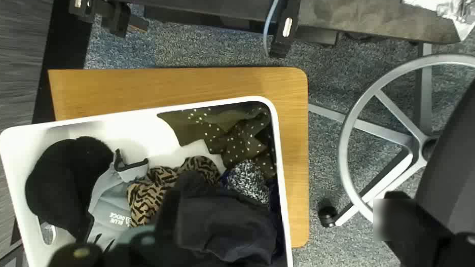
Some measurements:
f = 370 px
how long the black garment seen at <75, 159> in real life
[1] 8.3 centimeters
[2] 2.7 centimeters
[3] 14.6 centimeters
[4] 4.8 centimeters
[3] 14.6 centimeters
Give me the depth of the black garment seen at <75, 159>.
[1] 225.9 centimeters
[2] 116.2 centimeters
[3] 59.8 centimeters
[3] 59.8 centimeters
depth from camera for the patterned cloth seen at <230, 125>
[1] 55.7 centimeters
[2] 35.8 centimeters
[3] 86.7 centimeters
[1] 55.7 centimeters
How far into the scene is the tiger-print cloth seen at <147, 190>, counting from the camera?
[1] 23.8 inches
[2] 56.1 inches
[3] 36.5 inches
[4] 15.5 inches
[1] 23.8 inches
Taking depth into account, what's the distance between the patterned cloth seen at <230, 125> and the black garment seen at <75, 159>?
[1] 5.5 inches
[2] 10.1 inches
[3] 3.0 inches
[2] 10.1 inches
